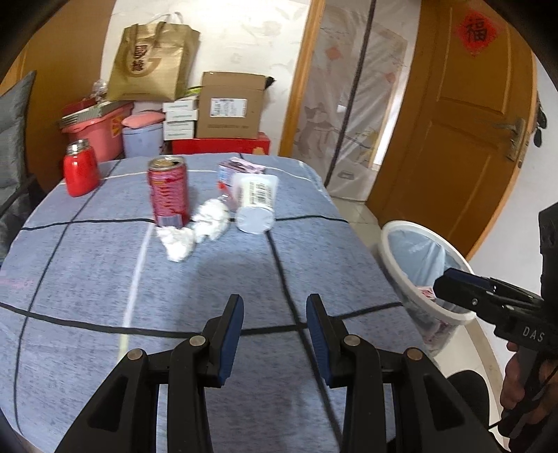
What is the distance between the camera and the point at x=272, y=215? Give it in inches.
About 10.1 in.
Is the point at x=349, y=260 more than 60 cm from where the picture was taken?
No.
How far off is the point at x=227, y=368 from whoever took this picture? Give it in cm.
About 7.2 cm from the camera.
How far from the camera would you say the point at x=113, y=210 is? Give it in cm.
It's 25.6 cm away.
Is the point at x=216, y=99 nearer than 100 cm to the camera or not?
Yes.
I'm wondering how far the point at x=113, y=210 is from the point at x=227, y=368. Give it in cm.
They're about 31.1 cm apart.
